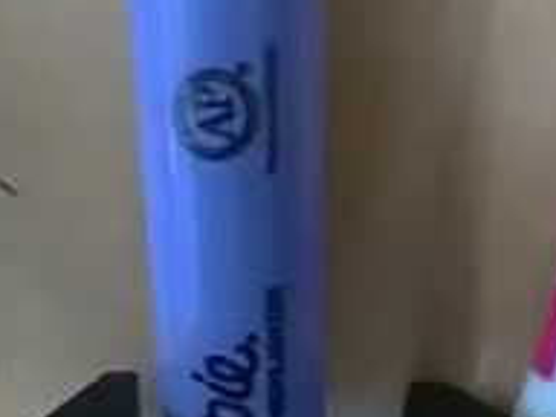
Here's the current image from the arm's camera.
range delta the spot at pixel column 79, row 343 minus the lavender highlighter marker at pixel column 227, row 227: 2.3 centimeters.
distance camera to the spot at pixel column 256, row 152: 7.7 centimeters.
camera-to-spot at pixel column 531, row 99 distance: 9.4 centimeters.
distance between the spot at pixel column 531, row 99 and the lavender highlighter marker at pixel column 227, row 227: 3.5 centimeters.
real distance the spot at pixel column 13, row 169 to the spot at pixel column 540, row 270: 5.6 centimeters.
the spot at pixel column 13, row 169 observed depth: 9.7 centimeters.
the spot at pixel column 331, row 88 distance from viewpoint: 9.5 centimeters.
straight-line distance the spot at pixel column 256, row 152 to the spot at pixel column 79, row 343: 3.7 centimeters.
